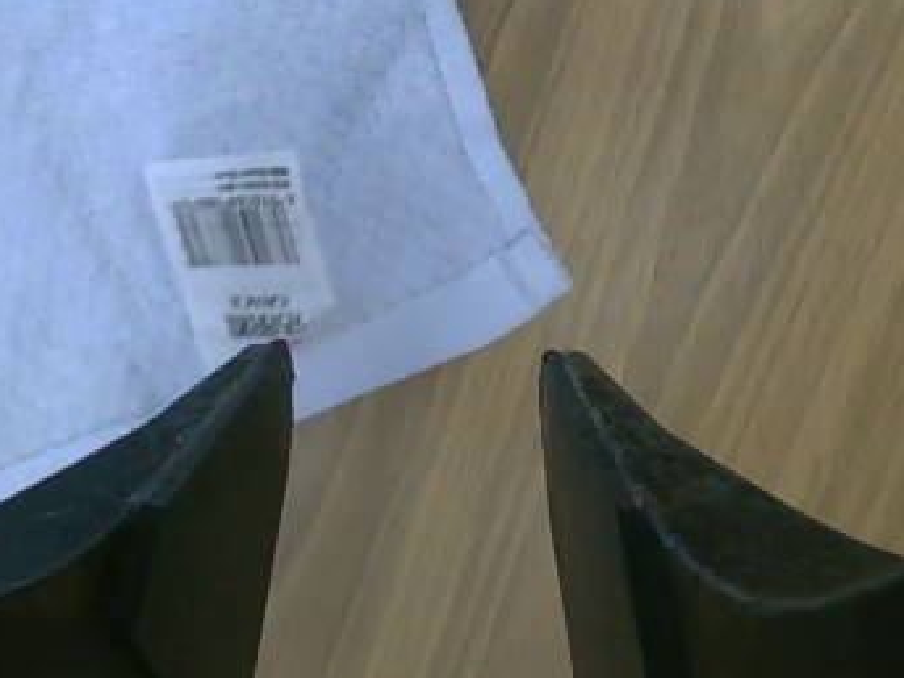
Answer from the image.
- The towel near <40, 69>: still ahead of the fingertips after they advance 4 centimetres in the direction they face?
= yes
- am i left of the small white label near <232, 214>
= no
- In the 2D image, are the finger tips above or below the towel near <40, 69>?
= below
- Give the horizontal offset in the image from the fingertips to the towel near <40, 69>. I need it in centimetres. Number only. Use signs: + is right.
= -6.7
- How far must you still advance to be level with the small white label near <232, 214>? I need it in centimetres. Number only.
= 4.4
